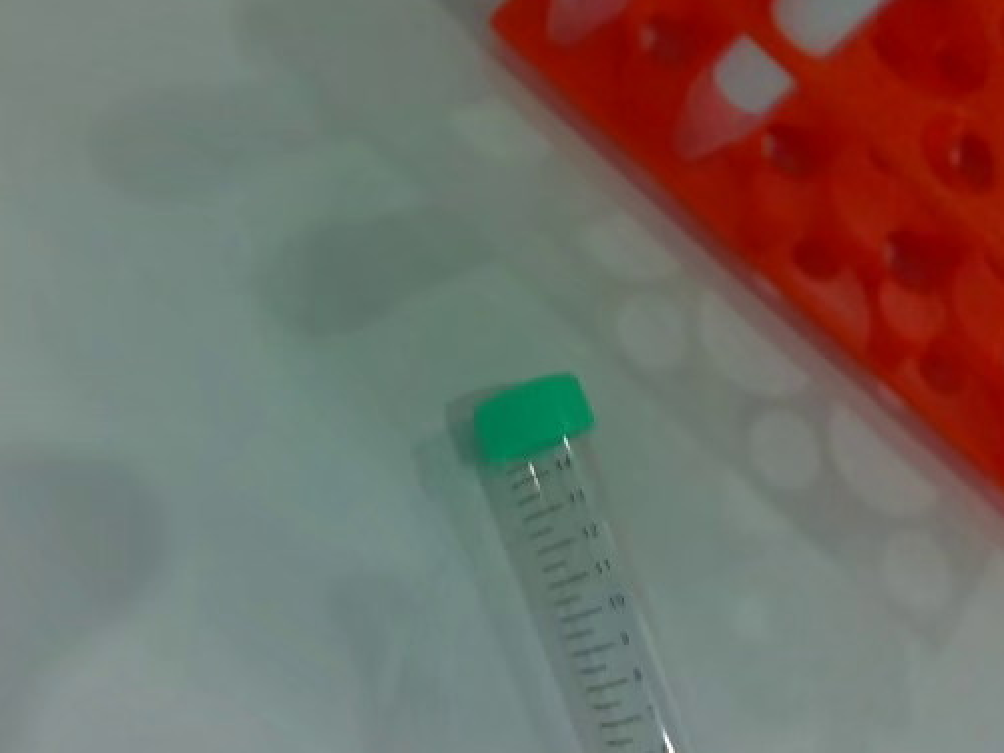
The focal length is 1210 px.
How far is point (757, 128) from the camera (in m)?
0.264
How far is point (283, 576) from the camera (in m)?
0.207
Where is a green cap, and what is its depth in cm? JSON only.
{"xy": [528, 417], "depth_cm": 21.5}
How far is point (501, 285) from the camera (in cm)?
24.0
